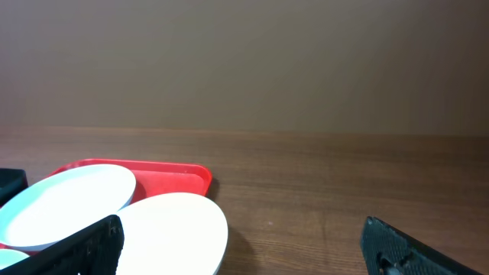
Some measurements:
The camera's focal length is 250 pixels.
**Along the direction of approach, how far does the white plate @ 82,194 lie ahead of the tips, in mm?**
258

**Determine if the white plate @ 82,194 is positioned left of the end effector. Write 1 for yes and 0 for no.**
1

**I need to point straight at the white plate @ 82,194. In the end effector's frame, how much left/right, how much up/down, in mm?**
left: 268 / down: 186

